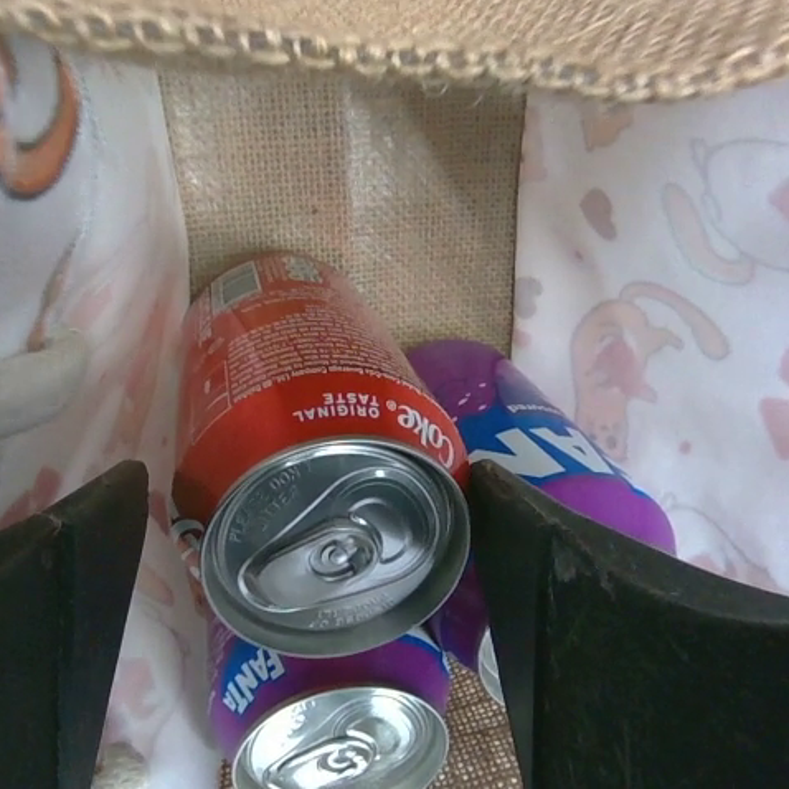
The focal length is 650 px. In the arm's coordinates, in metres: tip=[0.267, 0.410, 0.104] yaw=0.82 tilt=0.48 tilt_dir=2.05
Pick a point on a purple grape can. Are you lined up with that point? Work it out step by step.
Purple grape can: pixel (354, 722)
Going straight down, the gripper lands at: (306, 470)
Error right in the picture ≈ 0.007 m
Error up in the picture ≈ -0.054 m
Picture right, in the arm's axes = (cos(yaw), sin(yaw)) = (cos(0.82), sin(0.82)) = (0.682, 0.731)
Picture up, in the arm's axes = (-sin(yaw), cos(yaw)) = (-0.731, 0.682)
Move = error right × picture right + error up × picture up = 0.007 × (0.682, 0.731) + (-0.054) × (-0.731, 0.682) = (0.044, -0.032) m
Target = tip + move = (0.267, 0.410) + (0.044, -0.032) = (0.311, 0.378) m
Length of the move = √(0.044² + (-0.032)²) = 0.054 m
Lined up (within 0.02 m)? 0.054 ≥ 0.02, so no
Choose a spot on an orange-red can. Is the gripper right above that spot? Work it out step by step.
Orange-red can: pixel (324, 466)
Going straight down, the gripper lands at: (306, 470)
Error right in the picture ≈ -0.001 m
Error up in the picture ≈ 0.017 m
Picture right, in the arm's axes = (cos(yaw), sin(yaw)) = (cos(0.82), sin(0.82)) = (0.682, 0.731)
Picture up, in the arm's axes = (-sin(yaw), cos(yaw)) = (-0.731, 0.682)
Move = error right × picture right + error up × picture up = -0.001 × (0.682, 0.731) + 0.017 × (-0.731, 0.682) = (-0.013, 0.011) m
Target = tip + move = (0.267, 0.410) + (-0.013, 0.011) = (0.254, 0.421) m
Length of the move = √((-0.013)² + 0.011²) = 0.017 m
Lined up (within 0.02 m)? 0.017 < 0.02, so yes
